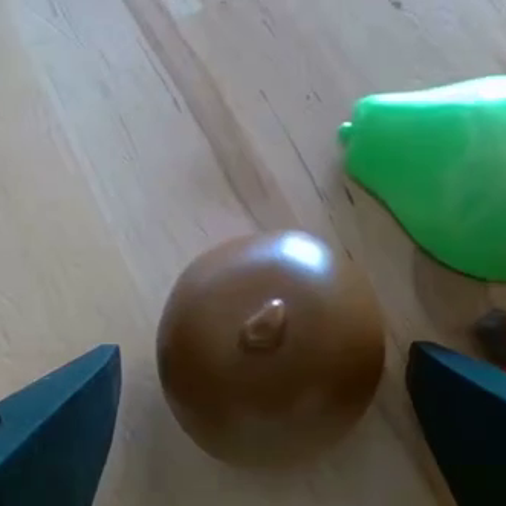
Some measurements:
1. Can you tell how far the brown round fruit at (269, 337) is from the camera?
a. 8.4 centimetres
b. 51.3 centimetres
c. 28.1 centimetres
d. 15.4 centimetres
a
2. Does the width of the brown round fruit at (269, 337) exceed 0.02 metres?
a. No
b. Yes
b
